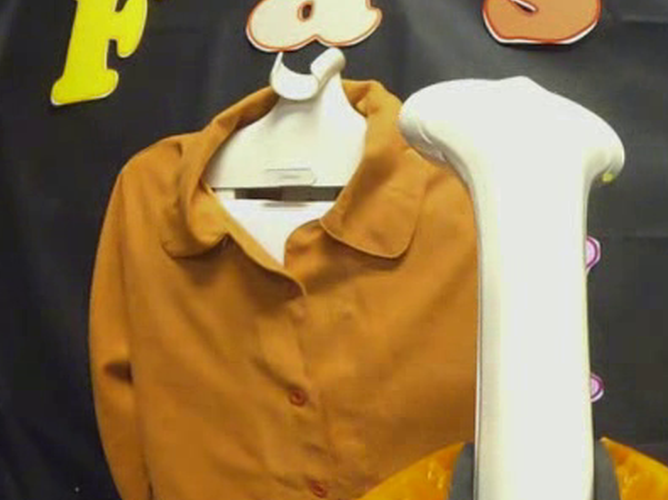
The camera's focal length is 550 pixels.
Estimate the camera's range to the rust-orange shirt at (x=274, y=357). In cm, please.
Approximately 43.7 cm.
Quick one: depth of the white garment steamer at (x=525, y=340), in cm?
Approximately 11.8 cm.
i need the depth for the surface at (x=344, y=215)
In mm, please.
Approximately 414 mm.
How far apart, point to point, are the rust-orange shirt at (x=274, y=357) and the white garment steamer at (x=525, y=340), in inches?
Approximately 13.4 in.
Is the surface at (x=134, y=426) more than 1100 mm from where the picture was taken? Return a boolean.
False
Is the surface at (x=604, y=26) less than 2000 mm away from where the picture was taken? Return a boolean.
True
